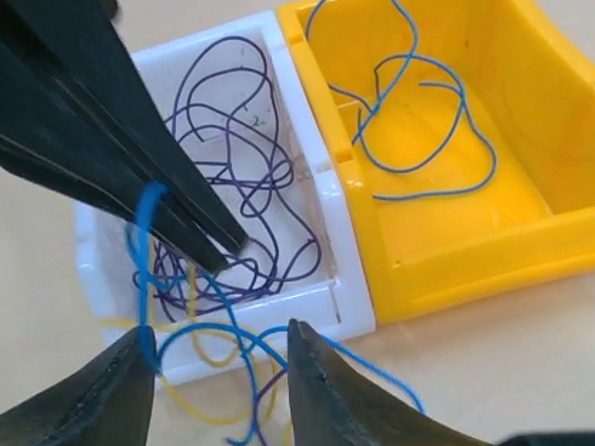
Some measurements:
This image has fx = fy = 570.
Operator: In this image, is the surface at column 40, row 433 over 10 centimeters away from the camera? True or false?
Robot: false
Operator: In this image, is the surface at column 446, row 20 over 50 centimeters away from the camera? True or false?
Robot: false
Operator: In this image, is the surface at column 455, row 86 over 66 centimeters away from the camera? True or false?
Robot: false
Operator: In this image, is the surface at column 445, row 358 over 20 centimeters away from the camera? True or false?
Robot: true
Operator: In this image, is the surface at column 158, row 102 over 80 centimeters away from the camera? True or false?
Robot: false
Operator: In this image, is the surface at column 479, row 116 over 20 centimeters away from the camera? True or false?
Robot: true
